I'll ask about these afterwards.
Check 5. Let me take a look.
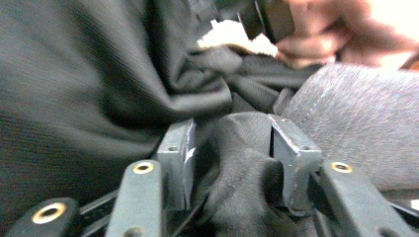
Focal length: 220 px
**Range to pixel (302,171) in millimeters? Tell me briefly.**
The camera is 76 millimetres from pixel (302,171).

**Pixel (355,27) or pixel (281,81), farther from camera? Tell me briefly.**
Pixel (281,81), by depth.

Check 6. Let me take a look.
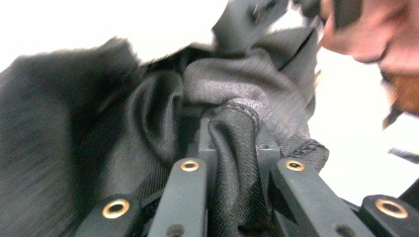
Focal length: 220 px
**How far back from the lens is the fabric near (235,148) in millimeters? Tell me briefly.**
That's 90 millimetres.

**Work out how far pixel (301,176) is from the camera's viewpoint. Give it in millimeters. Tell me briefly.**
Maybe 70 millimetres.

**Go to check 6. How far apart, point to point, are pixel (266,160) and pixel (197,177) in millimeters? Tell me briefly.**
Around 30 millimetres.

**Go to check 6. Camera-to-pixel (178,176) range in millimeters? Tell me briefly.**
71 millimetres or so.

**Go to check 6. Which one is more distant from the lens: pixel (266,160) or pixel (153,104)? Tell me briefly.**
That's pixel (153,104).

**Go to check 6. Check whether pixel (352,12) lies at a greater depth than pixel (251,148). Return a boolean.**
true

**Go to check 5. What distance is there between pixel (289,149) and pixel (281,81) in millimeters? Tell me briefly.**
Best guess: 88 millimetres.

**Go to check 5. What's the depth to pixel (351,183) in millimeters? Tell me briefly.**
It's about 63 millimetres away.

